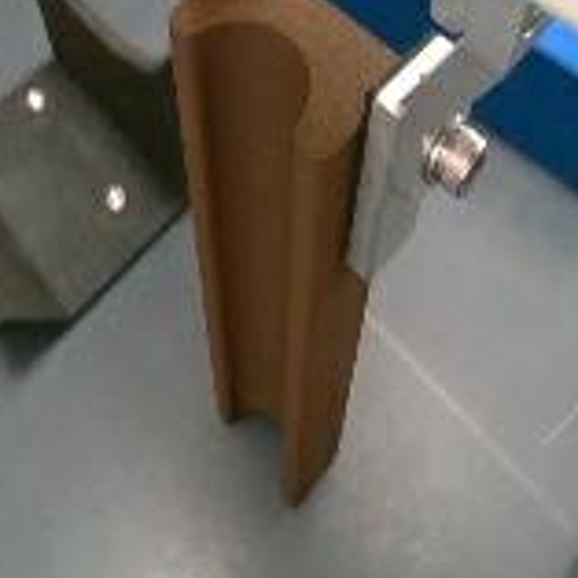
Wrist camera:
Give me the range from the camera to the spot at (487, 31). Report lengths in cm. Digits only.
10.7
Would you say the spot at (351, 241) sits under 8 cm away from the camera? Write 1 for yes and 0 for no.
0
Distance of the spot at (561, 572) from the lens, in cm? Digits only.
22.9
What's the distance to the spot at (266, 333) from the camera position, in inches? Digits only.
9.0
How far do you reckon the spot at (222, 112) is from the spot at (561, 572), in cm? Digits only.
18.5
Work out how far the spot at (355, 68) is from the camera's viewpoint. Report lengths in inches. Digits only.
5.3
